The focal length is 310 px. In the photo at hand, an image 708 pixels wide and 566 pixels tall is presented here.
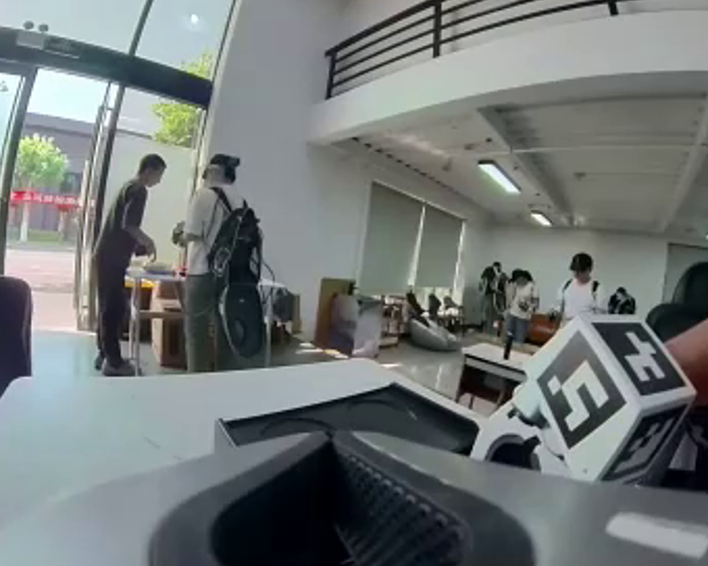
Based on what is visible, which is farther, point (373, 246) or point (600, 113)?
point (373, 246)

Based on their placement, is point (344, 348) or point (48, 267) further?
point (344, 348)

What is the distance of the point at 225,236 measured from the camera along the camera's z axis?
1718 millimetres

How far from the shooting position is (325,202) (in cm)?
397.2

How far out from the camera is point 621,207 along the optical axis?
4.087 metres

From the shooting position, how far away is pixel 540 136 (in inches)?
114.98

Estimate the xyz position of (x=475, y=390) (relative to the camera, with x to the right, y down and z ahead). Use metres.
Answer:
(0.944, 0.825, 2.294)

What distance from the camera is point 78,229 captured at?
7.529 ft

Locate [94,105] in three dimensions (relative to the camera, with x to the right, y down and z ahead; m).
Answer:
(-2.379, -1.667, 2.141)

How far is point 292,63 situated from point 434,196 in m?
3.287

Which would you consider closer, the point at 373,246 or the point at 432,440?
the point at 432,440

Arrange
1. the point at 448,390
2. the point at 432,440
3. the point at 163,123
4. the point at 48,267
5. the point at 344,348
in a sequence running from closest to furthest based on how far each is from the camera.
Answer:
the point at 432,440, the point at 48,267, the point at 163,123, the point at 448,390, the point at 344,348

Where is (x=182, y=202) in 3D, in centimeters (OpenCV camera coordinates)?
(-176.6, -83.4, 292.7)

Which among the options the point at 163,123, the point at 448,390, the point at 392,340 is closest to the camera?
the point at 163,123

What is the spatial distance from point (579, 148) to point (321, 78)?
311.4 centimetres

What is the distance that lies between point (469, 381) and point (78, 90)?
4.251 metres

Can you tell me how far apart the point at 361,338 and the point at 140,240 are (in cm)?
290.1

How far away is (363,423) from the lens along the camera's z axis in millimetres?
328

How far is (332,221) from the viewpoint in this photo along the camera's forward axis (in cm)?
409.0

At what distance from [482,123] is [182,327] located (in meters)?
3.111

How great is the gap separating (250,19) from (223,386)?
3948 millimetres

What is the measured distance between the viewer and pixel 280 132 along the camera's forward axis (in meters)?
3.319

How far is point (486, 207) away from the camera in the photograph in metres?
5.862
